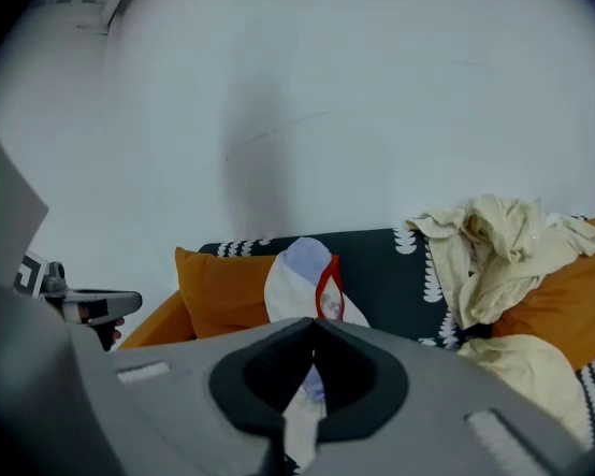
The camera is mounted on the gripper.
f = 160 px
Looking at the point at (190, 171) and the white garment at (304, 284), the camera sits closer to the white garment at (304, 284).
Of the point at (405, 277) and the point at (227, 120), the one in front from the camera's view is the point at (405, 277).
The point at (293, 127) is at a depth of 345 mm.
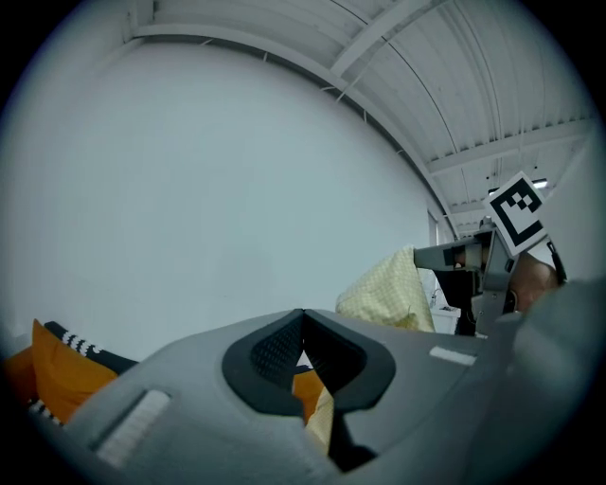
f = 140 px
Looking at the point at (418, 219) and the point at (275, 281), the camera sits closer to the point at (275, 281).
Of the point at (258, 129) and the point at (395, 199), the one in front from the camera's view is the point at (258, 129).
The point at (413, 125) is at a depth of 1165 mm.
